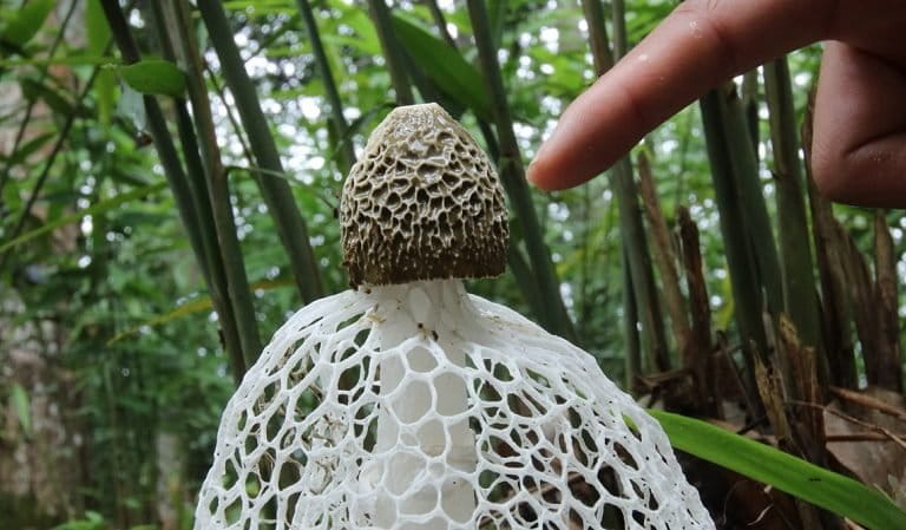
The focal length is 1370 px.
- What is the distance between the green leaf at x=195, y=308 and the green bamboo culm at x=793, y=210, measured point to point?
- 304 millimetres
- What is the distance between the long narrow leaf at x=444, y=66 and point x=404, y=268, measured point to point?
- 182 millimetres
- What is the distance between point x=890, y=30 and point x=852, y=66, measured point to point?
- 37 millimetres
